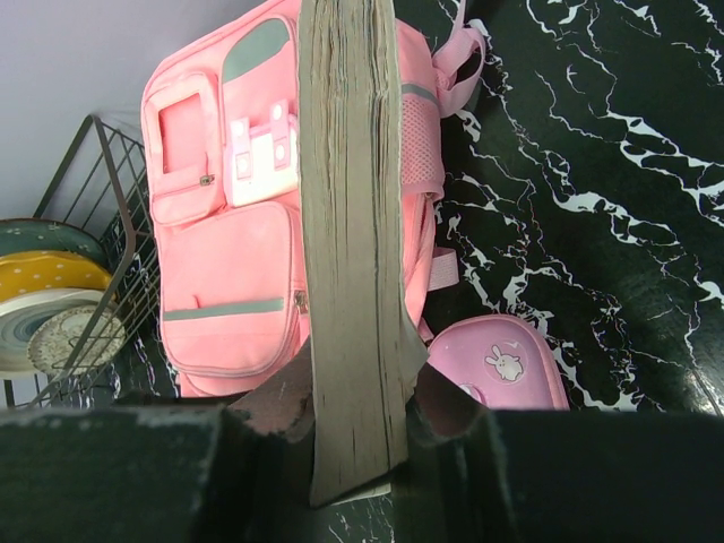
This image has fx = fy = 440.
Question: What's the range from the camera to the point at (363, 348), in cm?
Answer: 8.7 cm

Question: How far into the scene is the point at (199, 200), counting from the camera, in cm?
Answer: 45.5 cm

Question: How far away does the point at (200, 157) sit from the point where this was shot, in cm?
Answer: 47.3 cm

